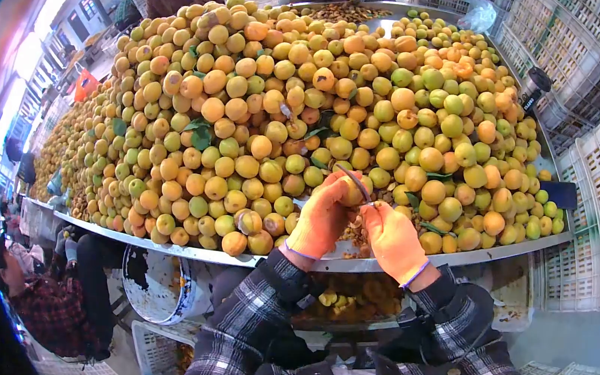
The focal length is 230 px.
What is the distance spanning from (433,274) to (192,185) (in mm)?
462

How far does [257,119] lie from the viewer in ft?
1.736

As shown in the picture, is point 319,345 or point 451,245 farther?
point 319,345

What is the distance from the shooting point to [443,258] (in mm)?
366

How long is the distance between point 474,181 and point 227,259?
1.716 ft

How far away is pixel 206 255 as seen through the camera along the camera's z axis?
17.98 inches

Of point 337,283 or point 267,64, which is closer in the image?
point 267,64

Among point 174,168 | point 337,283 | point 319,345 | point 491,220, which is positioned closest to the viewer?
point 491,220

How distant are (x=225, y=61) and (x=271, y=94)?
13.6 centimetres

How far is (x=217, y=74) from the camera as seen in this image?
408 mm

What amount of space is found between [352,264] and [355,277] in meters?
0.202

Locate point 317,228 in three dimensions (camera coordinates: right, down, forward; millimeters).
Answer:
(25, 59, 326)

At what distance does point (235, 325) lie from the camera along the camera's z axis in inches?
11.55

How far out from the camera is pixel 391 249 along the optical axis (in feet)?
0.949

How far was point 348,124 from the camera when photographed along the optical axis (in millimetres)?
465

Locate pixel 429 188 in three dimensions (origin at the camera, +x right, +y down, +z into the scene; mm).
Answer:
(238, 3, 378)

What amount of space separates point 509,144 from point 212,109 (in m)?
0.698

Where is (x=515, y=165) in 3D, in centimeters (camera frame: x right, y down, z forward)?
(52.2, -5.3, 37.4)

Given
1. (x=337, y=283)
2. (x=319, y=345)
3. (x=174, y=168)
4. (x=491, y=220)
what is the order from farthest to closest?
(x=319, y=345)
(x=337, y=283)
(x=174, y=168)
(x=491, y=220)

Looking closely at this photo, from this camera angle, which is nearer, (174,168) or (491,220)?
(491,220)

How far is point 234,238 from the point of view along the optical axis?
1.367 ft

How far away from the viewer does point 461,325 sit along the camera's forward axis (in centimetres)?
23.2

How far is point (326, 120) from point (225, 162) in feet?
0.799
